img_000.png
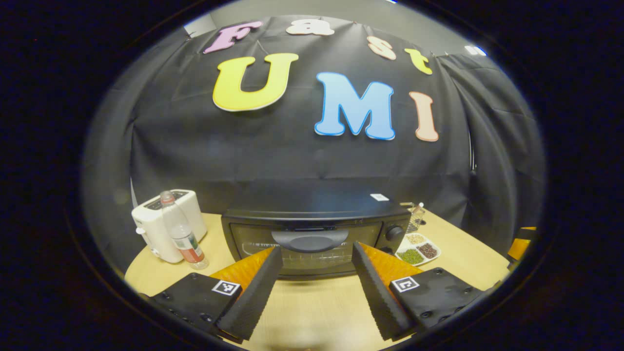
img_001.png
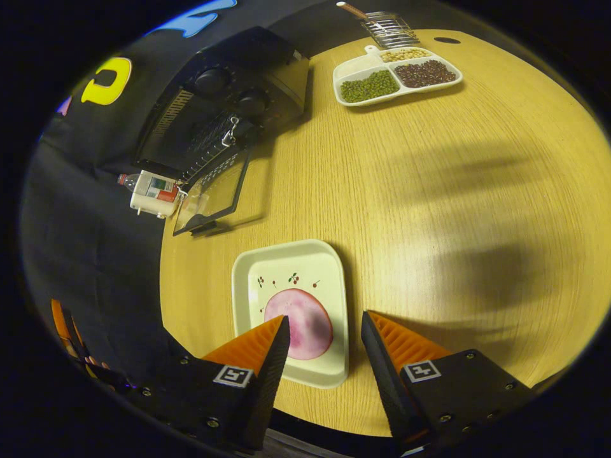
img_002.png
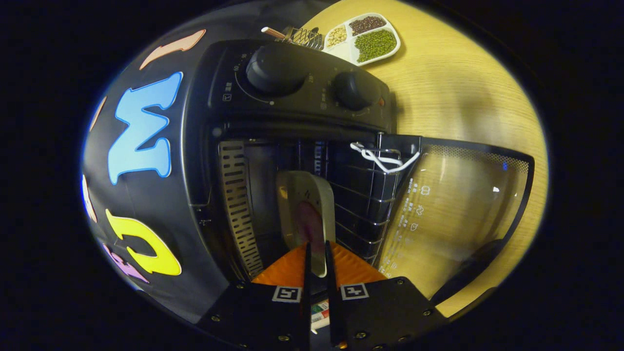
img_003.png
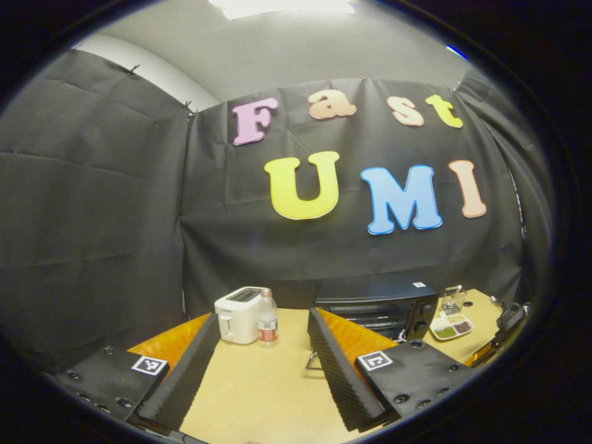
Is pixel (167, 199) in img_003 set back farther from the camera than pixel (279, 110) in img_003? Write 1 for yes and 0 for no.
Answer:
0
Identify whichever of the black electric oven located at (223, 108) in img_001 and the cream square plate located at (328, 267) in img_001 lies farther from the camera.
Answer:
The black electric oven.
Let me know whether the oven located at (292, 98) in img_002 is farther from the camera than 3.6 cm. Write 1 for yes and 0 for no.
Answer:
1
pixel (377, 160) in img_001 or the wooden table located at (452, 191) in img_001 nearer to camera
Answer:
The wooden table located at (452, 191) in img_001 is the nearer one.
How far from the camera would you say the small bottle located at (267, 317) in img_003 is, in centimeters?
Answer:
Maybe 51.6 cm.
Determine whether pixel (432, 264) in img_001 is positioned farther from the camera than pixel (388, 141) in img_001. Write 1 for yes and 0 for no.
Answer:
0
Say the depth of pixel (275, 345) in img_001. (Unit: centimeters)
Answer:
9.8 cm, roughly.
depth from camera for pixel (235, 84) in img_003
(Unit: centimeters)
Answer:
That's 215.1 cm.
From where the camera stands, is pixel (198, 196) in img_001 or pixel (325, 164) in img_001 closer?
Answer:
Pixel (325, 164) in img_001.
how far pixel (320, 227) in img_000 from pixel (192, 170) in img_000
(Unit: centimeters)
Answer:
That's roughly 60.7 cm.
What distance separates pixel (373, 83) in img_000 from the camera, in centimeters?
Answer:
Depth: 57.8 cm.
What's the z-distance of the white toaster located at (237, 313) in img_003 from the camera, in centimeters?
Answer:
About 51.4 cm from the camera.
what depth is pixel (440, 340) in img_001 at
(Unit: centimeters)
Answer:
It's 9.1 cm away.
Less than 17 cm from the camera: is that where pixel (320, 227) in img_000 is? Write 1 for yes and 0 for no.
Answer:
0
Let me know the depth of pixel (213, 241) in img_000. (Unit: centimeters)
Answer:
Depth: 39.5 cm.
